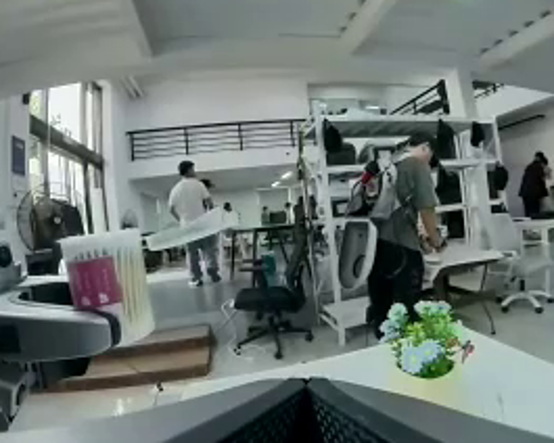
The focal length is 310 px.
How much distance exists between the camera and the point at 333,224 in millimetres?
2411

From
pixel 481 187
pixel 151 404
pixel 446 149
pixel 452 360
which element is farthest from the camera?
pixel 481 187

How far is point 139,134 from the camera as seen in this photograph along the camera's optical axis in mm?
5152

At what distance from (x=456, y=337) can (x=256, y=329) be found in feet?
8.597

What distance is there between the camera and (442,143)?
264.0 centimetres

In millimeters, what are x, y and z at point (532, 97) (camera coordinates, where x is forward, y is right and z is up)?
(4181, 4327, 2183)

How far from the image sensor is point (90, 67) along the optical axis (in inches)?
101.96

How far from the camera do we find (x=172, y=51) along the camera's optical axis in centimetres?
269.9

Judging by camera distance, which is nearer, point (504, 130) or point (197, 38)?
point (197, 38)

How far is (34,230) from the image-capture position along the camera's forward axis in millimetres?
3340

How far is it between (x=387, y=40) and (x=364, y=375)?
3.511 meters

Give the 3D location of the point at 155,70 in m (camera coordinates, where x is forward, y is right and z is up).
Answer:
(2.822, -1.192, 1.454)

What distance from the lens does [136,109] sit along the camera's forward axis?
5081 mm

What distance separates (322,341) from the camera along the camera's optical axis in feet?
8.377

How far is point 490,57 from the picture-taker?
315.1 centimetres

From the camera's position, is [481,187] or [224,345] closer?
[224,345]

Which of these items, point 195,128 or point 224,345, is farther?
point 195,128

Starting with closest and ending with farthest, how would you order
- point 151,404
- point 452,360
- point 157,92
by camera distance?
point 452,360
point 151,404
point 157,92

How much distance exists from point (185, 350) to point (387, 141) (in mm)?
2539

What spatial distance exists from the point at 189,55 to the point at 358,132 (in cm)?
175.1

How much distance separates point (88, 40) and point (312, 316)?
133.47 inches

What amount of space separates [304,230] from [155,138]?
3724mm

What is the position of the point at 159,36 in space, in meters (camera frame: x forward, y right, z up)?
(2.623, -1.109, 1.696)
